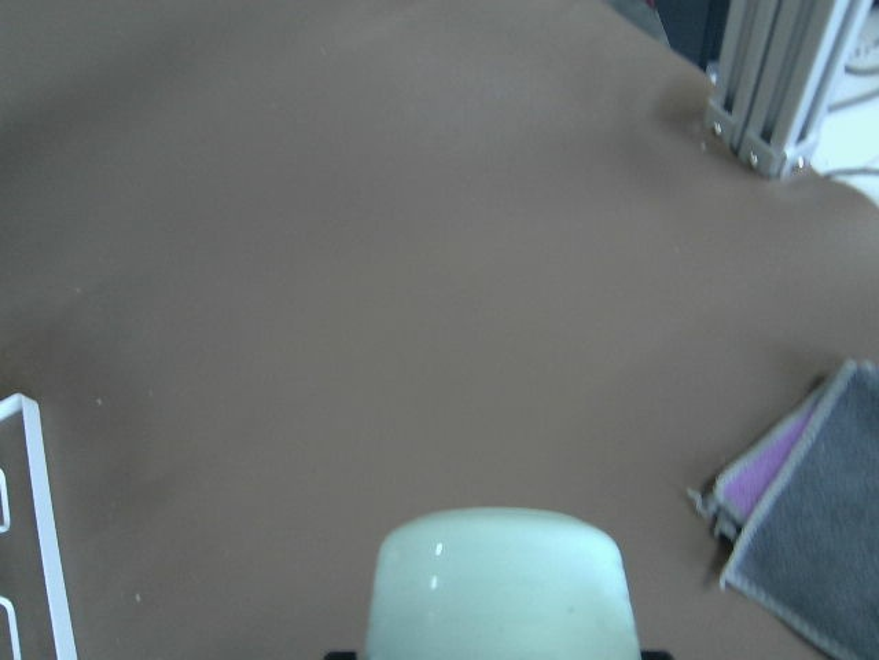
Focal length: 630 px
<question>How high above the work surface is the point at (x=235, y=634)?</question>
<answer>0.0 centimetres</answer>
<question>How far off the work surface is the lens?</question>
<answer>35.7 centimetres</answer>
